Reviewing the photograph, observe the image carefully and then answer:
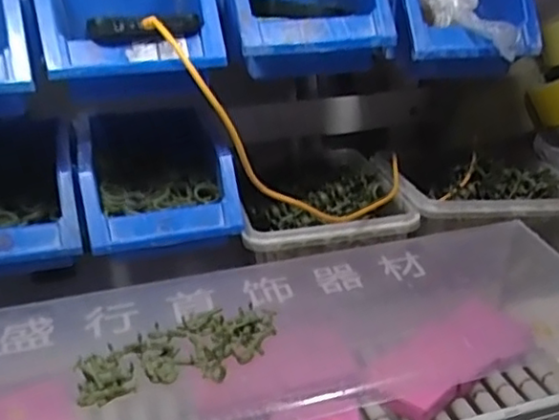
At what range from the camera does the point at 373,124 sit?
754 mm

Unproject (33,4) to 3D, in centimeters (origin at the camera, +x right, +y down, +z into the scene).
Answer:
(-16.4, -13.7, 45.1)

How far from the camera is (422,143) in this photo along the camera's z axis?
70.4 cm

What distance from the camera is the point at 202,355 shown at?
1.346 feet

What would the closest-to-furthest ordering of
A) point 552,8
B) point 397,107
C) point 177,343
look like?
1. point 177,343
2. point 552,8
3. point 397,107

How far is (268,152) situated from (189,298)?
0.774 feet

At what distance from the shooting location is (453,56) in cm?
51.2

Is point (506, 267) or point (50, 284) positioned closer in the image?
point (506, 267)

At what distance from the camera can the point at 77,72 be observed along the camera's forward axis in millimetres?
446

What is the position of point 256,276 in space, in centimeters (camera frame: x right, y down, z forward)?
(-1.8, 5.4, 50.3)

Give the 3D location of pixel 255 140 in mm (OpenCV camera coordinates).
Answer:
(-23, -71, 658)

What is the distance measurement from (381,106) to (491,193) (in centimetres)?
18.7

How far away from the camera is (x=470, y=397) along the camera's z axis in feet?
1.677

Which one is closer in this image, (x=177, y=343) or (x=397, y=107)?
(x=177, y=343)

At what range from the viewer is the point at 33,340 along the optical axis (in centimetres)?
44.3

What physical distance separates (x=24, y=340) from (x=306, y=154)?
1.181 ft

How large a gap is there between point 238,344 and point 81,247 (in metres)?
0.159

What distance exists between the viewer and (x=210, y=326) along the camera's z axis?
17.01 inches

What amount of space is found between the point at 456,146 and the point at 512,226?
124 millimetres

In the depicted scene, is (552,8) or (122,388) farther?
(552,8)

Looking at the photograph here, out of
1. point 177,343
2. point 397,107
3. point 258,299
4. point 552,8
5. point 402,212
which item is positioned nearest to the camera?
point 177,343

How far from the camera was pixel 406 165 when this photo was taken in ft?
2.379

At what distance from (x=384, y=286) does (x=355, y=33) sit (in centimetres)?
19.6
